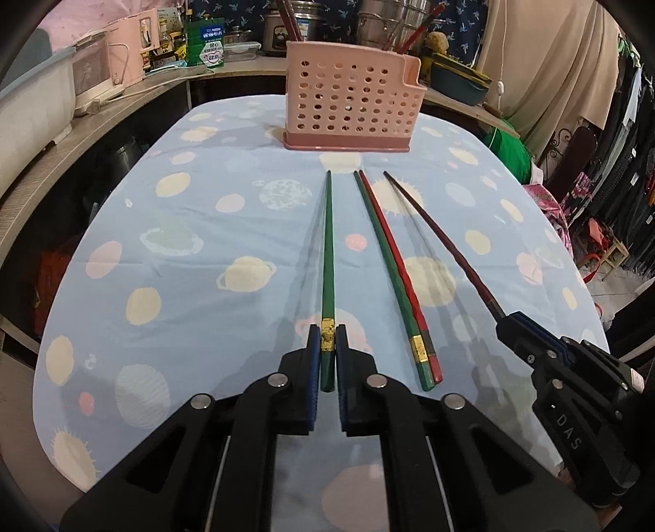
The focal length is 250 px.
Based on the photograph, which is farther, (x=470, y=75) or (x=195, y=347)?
(x=470, y=75)

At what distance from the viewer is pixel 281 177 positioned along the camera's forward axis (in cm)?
26.3

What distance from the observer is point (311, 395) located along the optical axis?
0.233 feet

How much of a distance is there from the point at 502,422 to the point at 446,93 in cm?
94.2

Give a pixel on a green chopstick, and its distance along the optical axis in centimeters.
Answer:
(328, 246), 19.3 centimeters

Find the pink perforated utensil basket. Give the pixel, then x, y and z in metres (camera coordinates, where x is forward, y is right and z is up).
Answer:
(352, 102), at (0.261, 0.031, 0.200)

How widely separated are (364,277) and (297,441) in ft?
0.424

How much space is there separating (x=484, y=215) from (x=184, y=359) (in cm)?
34.5

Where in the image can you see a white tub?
[29,107]

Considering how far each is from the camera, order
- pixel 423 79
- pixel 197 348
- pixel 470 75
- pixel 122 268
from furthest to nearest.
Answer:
pixel 423 79 → pixel 470 75 → pixel 122 268 → pixel 197 348

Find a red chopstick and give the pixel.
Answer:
(402, 268)

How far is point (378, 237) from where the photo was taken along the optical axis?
222mm

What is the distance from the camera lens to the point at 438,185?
29.1cm

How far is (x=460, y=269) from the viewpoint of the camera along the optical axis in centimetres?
21.2

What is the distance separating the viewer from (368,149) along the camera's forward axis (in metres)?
0.318

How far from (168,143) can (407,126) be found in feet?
1.197

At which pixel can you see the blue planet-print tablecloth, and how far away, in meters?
(205, 246), 0.196 meters

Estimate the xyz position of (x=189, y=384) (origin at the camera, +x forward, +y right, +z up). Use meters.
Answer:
(0.129, -0.087, -0.075)

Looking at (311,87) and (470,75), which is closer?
(311,87)

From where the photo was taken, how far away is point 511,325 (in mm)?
127

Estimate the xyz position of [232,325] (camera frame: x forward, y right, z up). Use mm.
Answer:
(159, -64, -40)

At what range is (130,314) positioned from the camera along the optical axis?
148mm
